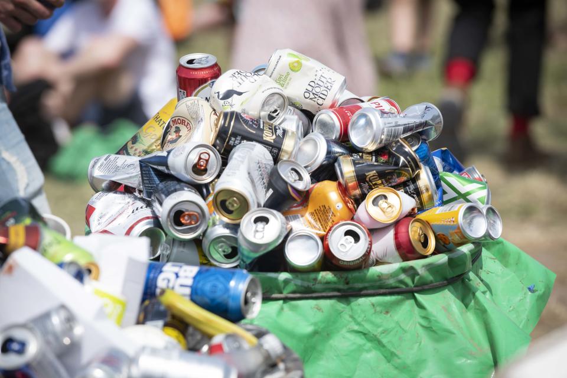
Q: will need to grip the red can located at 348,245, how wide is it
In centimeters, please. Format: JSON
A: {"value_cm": 6.7}
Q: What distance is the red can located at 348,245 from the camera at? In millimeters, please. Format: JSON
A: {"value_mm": 1263}
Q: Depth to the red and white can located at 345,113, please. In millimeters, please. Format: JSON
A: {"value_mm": 1397}
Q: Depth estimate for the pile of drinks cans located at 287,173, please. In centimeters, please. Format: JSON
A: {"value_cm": 129.6}
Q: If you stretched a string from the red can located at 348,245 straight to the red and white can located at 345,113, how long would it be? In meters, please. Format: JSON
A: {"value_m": 0.231}
